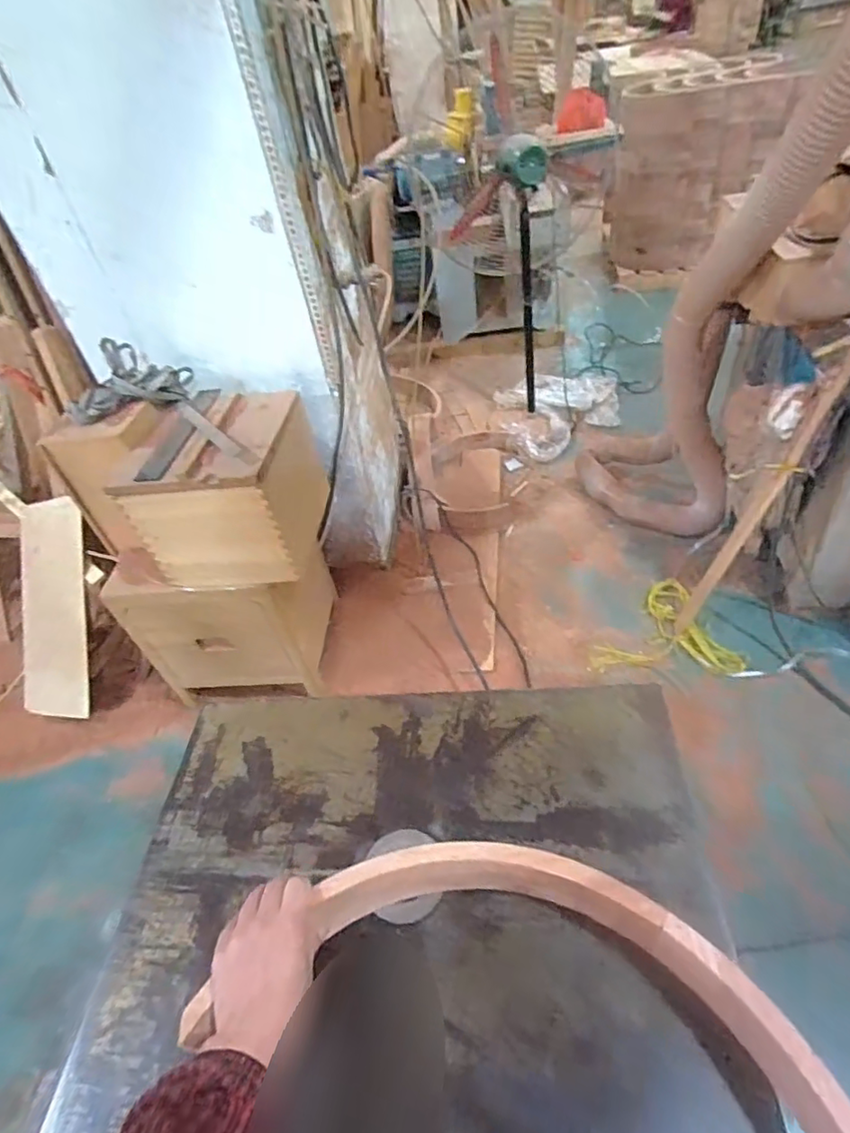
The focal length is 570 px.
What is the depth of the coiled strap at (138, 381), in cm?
134.8
